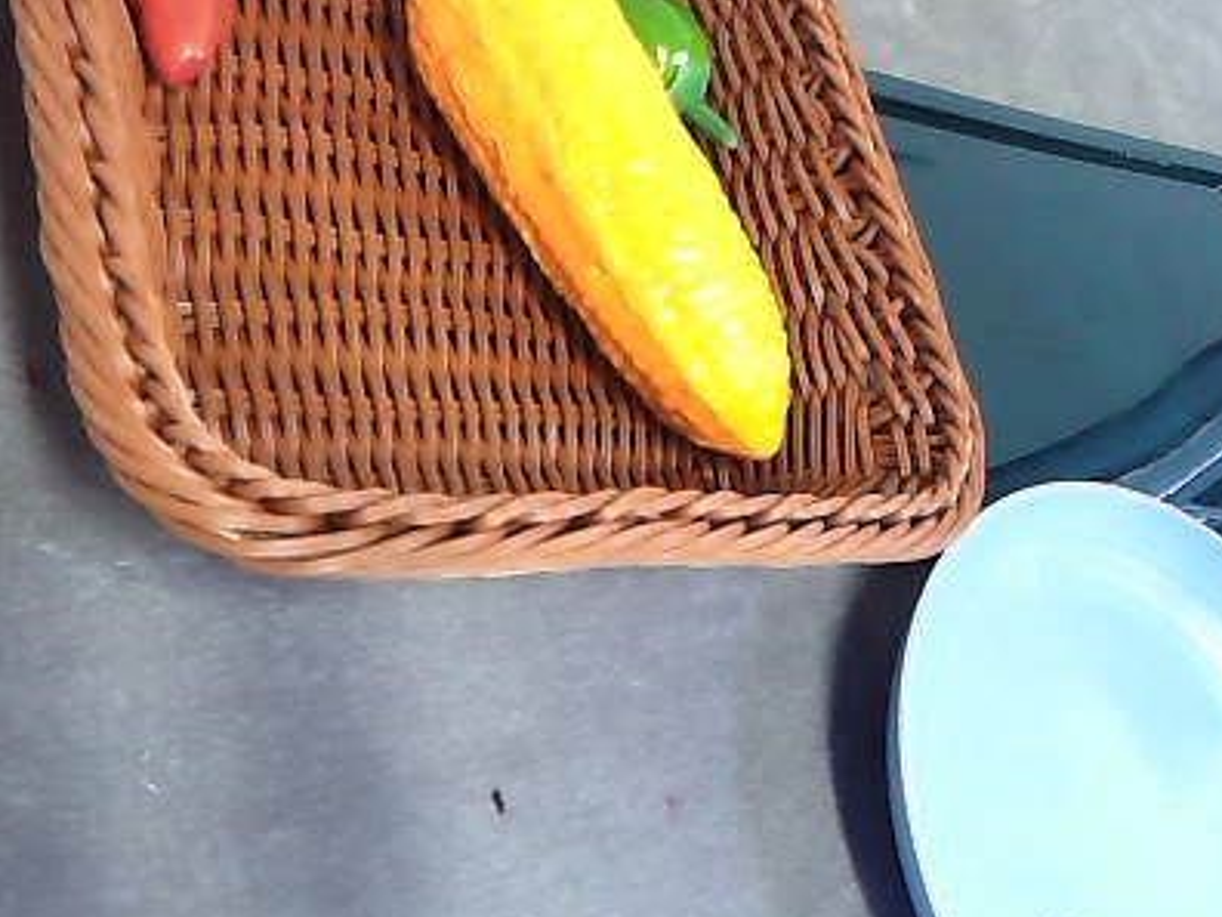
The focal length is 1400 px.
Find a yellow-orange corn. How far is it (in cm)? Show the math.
Pixel: (600, 159)
Endpoints: (525, 236), (692, 142)
Span in the image = √((692 - 525)² + (236 - 142)²) = 192 px
Physical span ≈ 4.4 cm
Depth = focal length · physical span / span in the image = 1400 · 4.4 / 192 = 32.1 cm
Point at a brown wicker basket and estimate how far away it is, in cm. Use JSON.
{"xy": [569, 526], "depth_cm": 26.0}
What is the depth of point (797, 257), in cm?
35.4
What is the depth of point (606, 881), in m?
0.31
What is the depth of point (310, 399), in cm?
29.7
